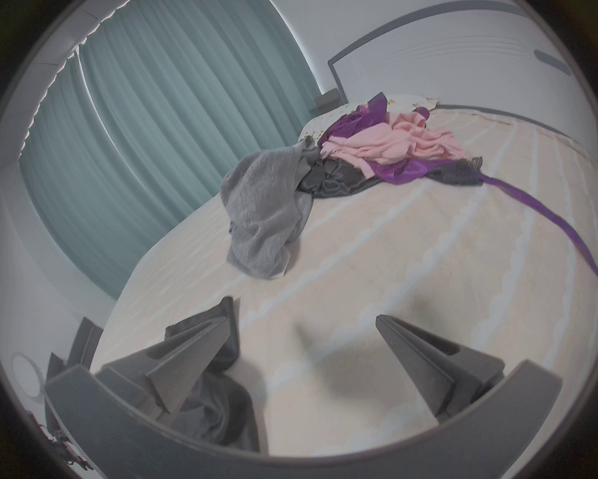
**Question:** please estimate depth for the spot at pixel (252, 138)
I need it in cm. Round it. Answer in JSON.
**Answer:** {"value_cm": 114}

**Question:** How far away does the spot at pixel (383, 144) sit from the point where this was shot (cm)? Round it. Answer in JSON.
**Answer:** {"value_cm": 22}

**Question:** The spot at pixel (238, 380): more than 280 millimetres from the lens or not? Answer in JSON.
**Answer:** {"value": false}

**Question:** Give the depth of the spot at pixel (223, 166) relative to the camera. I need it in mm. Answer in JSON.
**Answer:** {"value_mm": 1180}

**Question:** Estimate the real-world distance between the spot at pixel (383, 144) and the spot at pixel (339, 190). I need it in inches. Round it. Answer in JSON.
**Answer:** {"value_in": 4}

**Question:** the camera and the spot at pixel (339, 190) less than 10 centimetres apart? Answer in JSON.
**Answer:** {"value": false}

